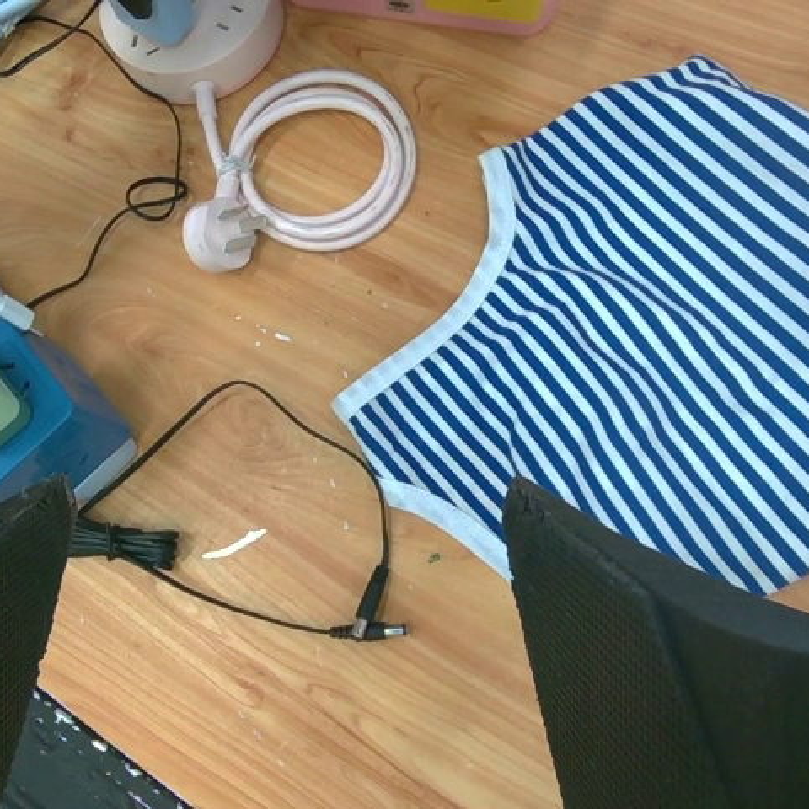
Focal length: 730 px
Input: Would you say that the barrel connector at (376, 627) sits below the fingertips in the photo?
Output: Yes.
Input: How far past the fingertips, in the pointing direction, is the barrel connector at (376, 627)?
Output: 2.0 inches.
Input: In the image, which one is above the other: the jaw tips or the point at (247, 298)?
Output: The point at (247, 298).
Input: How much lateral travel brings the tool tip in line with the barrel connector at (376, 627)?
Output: 1.3 inches to the right.
